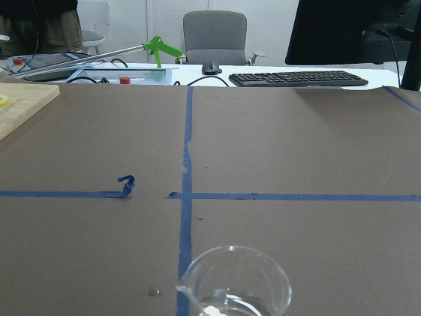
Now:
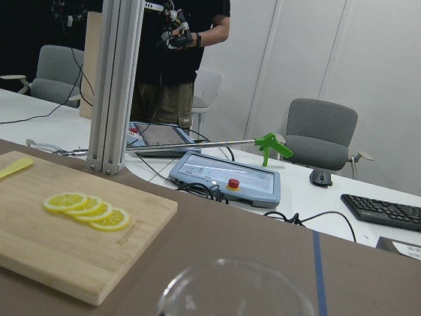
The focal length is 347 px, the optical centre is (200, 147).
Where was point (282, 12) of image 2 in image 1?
out of view
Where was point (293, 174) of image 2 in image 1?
[186, 70]
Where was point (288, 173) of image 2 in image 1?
[182, 70]
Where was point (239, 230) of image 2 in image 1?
[120, 96]
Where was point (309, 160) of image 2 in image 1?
hidden
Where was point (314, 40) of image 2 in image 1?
out of view
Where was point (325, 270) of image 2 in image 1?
[194, 104]
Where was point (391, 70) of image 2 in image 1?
out of view
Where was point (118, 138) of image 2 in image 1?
out of view
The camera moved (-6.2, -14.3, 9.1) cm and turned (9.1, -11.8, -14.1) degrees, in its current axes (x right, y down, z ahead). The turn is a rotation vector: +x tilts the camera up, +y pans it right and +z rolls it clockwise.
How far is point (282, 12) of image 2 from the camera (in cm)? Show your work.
In image 1: out of view, so can't triangulate
Depth ≈ 227.9 cm
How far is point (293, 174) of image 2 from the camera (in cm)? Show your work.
In image 1: (186, 70)
Lens distortion: small
With the camera's turn undone = (186, 70) rotated by (-9.1, 11.8, 14.1) degrees = (269, 133)
Shift in y = 133 - 174 = -41 px
Pixels from centre = 133 - 147 = -14 px
Depth = (focal length × move down - pixels from centre × move ahead) / shift = (347 × (-14.3) - (-14) × 9.1) / (-41) = (-4962.1 - (-127.4)) / (-41) = -4834.7 / (-41) = 117.9 cm
